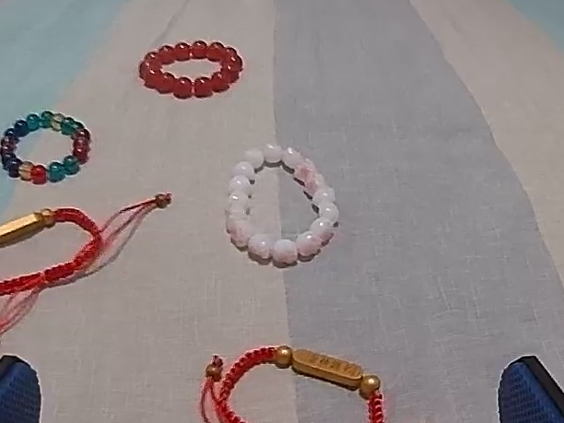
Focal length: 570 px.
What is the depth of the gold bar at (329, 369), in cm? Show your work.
Actual span ≈ 3.0 cm
Endpoints: (292, 357), (361, 379)
Apparent span = √((361 − 292)² + (379 − 357)²) = 72 px
Depth = focal length × actual span / apparent span = 570 × 3.0 / 72 = 23.8 cm
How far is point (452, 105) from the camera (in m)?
0.393
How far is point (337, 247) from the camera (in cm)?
28.3
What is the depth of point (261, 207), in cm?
29.8
